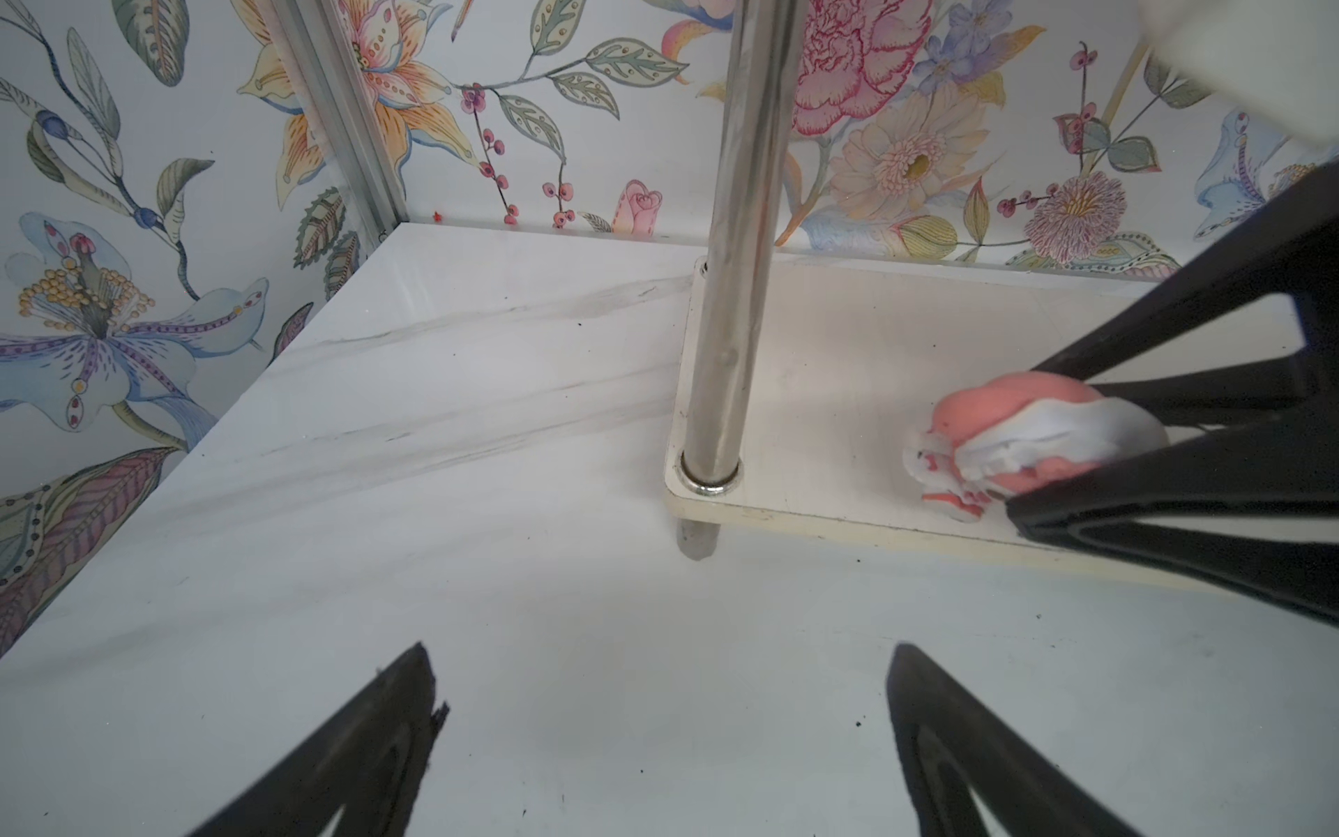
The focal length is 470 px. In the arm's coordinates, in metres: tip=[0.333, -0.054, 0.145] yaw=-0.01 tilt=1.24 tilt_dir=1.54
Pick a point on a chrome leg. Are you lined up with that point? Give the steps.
Chrome leg: pixel (724, 289)
Where the gripper would land if it went straight down: (649, 786)
Offset right in the image ≈ 0.018 m
Offset up in the image ≈ 0.096 m
Image right, in the arm's axes = (cos(yaw), sin(yaw)) = (cos(-0.01), sin(-0.01)) = (1.000, -0.010)
Image up, in the arm's axes = (-sin(yaw), cos(yaw)) = (0.010, 1.000)
Move = offset right × image right + offset up × image up = 0.018 × (1.000, -0.010) + 0.096 × (0.010, 1.000) = (0.019, 0.096) m
Goal = tip + move = (0.333, -0.054) + (0.019, 0.096) = (0.352, 0.042) m
Length of the move = √(0.019² + 0.096²) = 0.098 m
Lined up (within 0.02 m)? 0.098 ≥ 0.02, so no
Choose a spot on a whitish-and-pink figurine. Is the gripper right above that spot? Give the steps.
Whitish-and-pink figurine: pixel (1030, 428)
Where the gripper would land if it went straight down: (649, 786)
Offset right in the image ≈ 0.094 m
Offset up in the image ≈ 0.050 m
Image right, in the arm's axes = (cos(yaw), sin(yaw)) = (cos(-0.01), sin(-0.01)) = (1.000, -0.010)
Image up, in the arm's axes = (-sin(yaw), cos(yaw)) = (0.010, 1.000)
Move = offset right × image right + offset up × image up = 0.094 × (1.000, -0.010) + 0.050 × (0.010, 1.000) = (0.095, 0.049) m
Goal = tip + move = (0.333, -0.054) + (0.095, 0.049) = (0.428, -0.005) m
Length of the move = √(0.095² + 0.049²) = 0.107 m
Lined up (within 0.02 m)? 0.107 ≥ 0.02, so no
